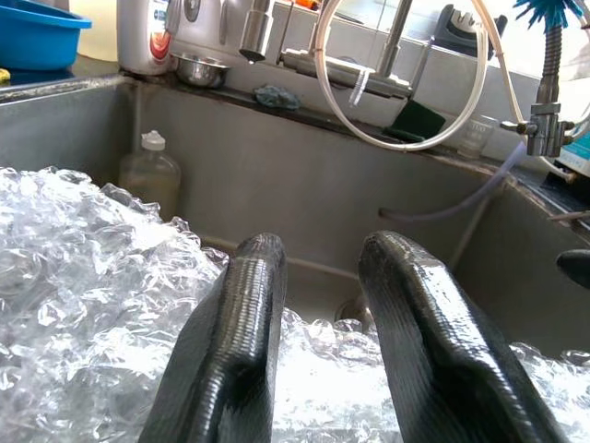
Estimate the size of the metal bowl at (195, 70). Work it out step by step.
Actual size ≈ 6.5 cm
Opposite edges: (177, 67), (225, 76)
Size in pixels = √((225 − 177)² + (76 − 67)²) = 49 px
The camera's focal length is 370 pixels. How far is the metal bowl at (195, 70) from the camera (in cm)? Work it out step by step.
Depth = focal length × actual size ÷ size in pixels = 370 × 6.5 ÷ 49 = 49.1 cm
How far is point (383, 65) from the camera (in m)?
0.494
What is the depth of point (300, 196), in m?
0.564
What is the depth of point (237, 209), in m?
0.578
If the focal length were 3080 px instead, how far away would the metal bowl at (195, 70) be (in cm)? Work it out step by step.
Depth = focal length × actual size ÷ size in pixels = 3080 × 6.5 ÷ 49 = 408.6 cm
